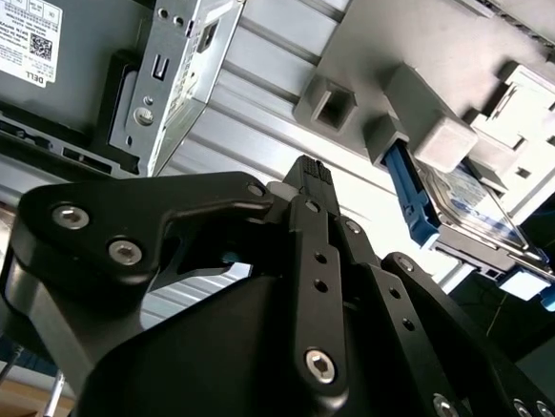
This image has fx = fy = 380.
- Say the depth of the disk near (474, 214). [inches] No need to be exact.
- Estimated at 10 in.
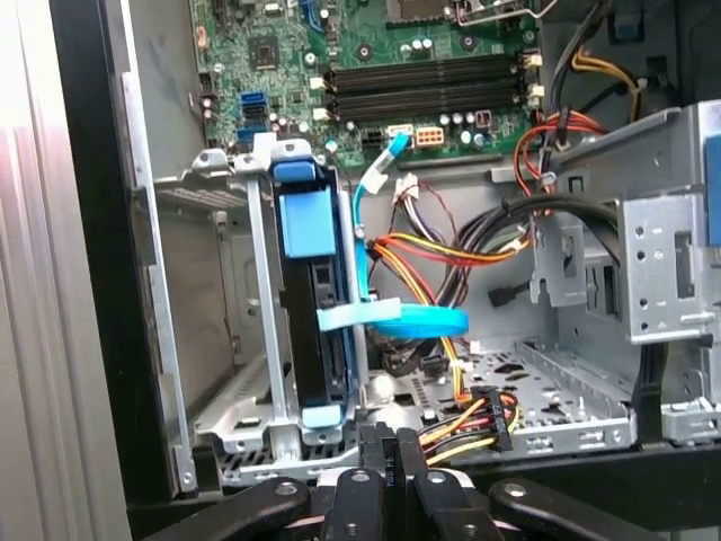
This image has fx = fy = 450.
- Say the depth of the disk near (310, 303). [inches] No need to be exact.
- Estimated at 8 in.
